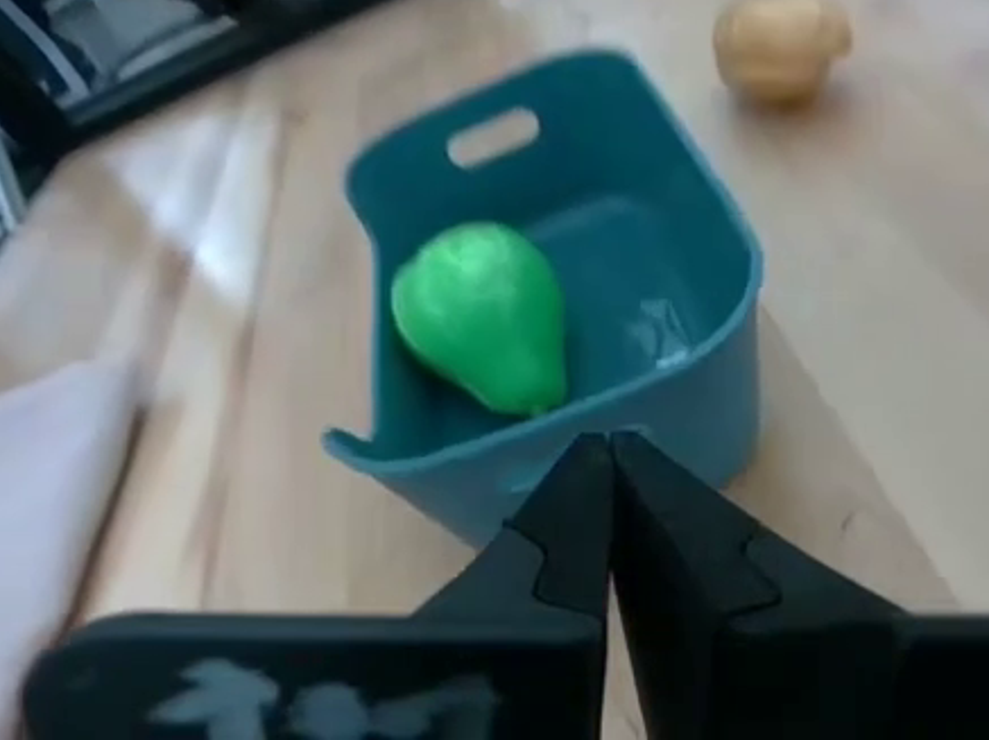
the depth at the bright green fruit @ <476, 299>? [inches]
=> around 8.1 in
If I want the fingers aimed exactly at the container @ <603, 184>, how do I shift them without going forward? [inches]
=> right: 0.6 in and up: 0.5 in
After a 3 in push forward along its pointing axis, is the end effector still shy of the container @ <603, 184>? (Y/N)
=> Y
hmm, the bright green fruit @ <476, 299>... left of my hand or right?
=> left
